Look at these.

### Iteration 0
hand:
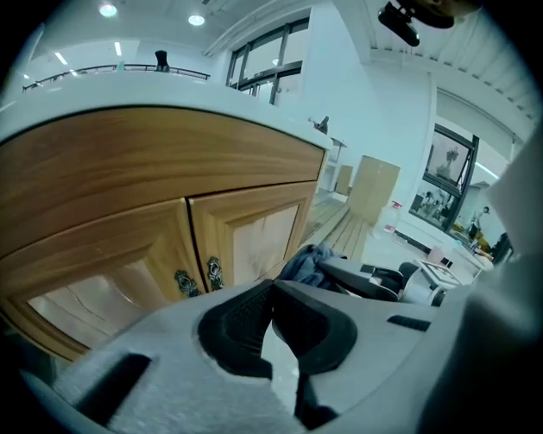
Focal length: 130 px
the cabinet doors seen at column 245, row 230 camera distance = 7.4 inches
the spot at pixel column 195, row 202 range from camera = 4.3 inches

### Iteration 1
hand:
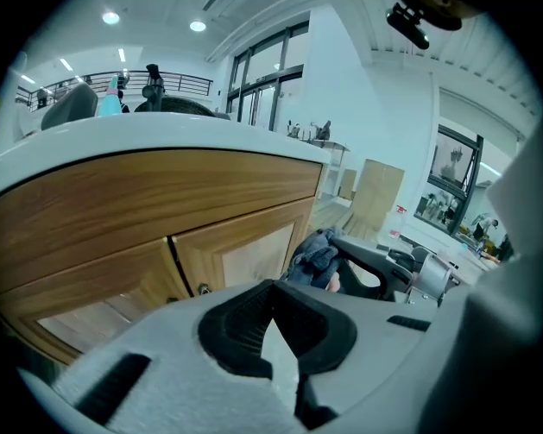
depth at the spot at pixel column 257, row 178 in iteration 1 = 5.8 inches
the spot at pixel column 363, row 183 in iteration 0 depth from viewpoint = 69.7 inches

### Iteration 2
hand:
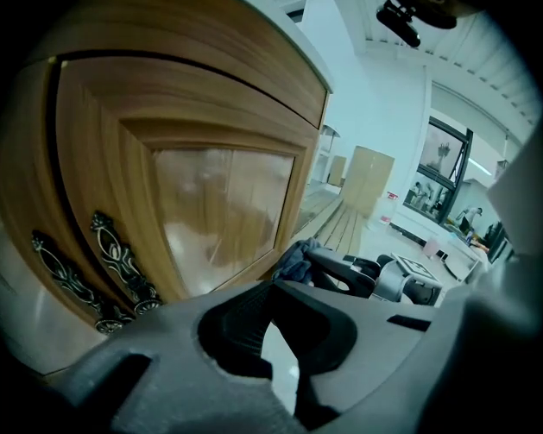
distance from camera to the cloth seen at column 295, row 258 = 7.8 inches

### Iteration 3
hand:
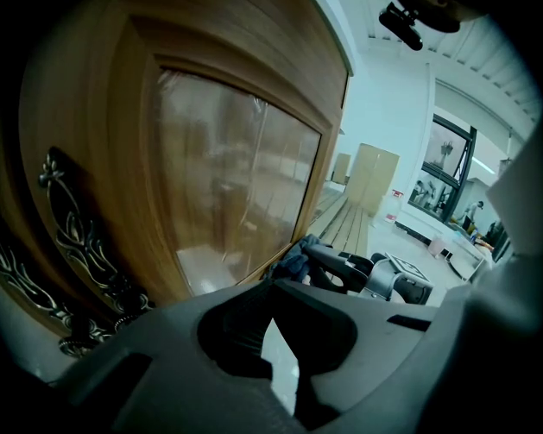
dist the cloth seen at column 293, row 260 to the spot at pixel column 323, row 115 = 7.8 inches
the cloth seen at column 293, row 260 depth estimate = 7.7 inches
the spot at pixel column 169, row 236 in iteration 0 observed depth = 4.0 inches
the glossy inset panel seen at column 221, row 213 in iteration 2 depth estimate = 4.7 inches
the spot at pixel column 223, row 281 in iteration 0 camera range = 7.3 inches
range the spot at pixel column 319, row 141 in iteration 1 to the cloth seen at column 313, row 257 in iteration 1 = 68.6 inches
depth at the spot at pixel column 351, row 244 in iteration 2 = 38.1 inches
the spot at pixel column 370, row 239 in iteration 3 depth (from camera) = 41.0 inches
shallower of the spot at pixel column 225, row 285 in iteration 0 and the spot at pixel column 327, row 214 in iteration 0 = the spot at pixel column 225, row 285 in iteration 0
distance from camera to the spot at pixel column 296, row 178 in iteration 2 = 7.8 inches
